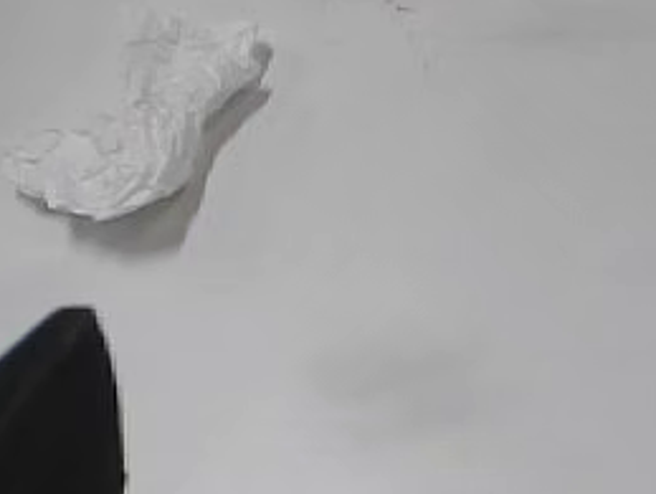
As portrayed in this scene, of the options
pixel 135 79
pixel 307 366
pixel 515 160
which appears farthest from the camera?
pixel 135 79

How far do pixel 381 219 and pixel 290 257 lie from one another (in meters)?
0.031

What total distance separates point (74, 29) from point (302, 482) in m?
0.208

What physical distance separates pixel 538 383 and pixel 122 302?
0.130 m

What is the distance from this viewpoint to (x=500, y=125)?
412 mm

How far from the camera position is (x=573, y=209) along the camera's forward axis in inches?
15.26

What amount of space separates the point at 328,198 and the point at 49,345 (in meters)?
0.295

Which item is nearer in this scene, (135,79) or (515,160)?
(515,160)

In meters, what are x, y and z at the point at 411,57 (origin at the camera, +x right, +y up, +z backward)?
(0.029, 0.067, -0.437)

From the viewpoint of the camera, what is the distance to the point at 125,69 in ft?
1.461

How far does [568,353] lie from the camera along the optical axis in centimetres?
35.8

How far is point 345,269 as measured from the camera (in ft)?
1.270

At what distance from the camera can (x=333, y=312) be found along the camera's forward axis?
1.242 ft

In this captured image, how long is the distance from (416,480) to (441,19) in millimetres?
179

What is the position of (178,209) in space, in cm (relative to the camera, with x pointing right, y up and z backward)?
(-4.8, 1.3, -41.1)

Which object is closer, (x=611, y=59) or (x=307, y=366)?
(x=307, y=366)

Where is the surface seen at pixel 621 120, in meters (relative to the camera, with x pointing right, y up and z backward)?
(0.098, 0.042, -0.406)

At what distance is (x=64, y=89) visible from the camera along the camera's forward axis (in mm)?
451

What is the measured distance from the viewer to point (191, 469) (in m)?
0.355

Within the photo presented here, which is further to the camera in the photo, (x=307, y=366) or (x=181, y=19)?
(x=181, y=19)

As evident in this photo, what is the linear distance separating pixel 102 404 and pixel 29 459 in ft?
0.063

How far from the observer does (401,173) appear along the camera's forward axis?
406 mm

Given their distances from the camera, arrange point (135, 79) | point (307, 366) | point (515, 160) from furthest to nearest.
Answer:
point (135, 79)
point (515, 160)
point (307, 366)
